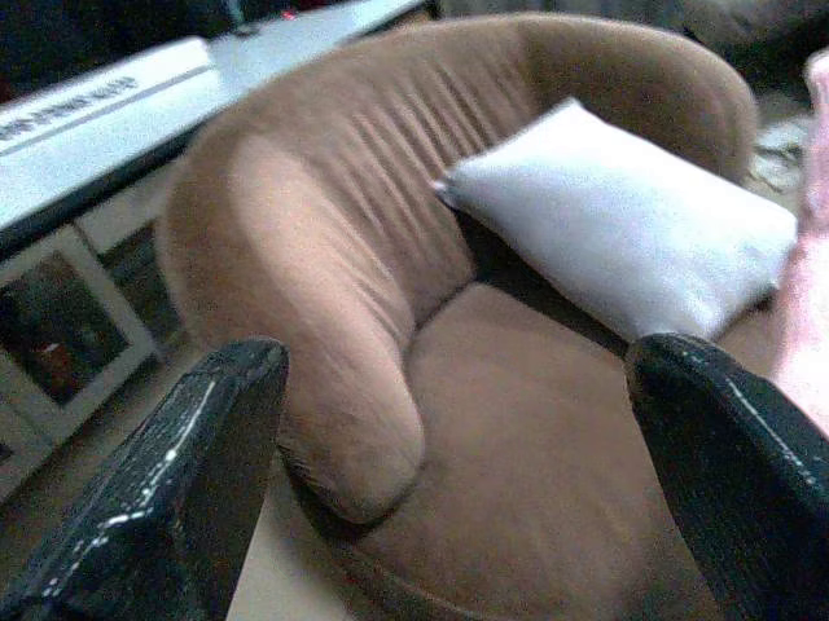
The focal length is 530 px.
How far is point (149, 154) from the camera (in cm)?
62.6
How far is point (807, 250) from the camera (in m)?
0.265
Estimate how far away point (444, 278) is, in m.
0.793
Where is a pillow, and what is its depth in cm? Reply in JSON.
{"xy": [654, 245], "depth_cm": 56.7}
